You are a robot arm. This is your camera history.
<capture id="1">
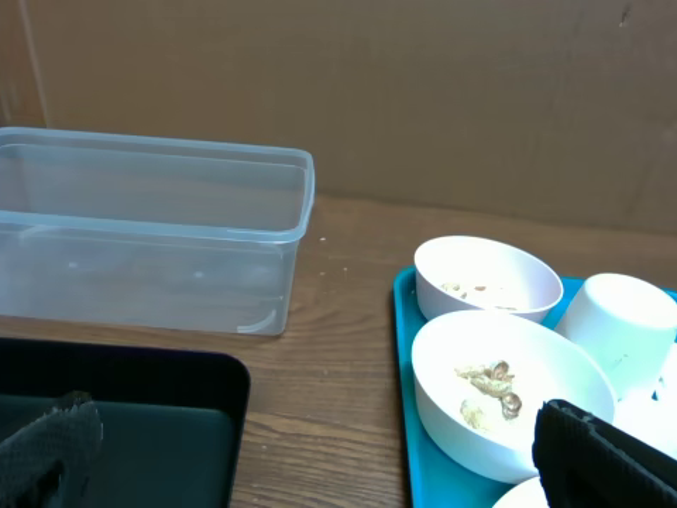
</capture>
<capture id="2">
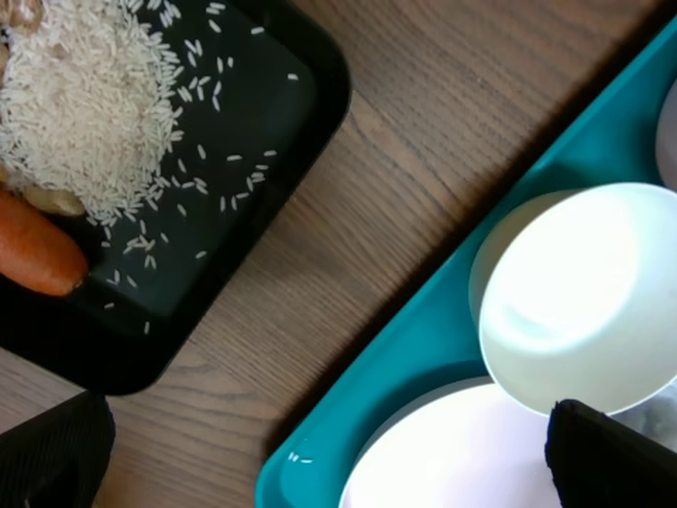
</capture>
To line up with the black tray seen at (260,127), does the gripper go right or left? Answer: Left.
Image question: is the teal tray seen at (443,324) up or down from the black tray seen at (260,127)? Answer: Down.
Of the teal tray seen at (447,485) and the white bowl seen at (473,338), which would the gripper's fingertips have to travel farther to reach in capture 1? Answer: The white bowl.
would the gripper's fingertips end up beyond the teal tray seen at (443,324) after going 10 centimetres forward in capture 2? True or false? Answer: False.
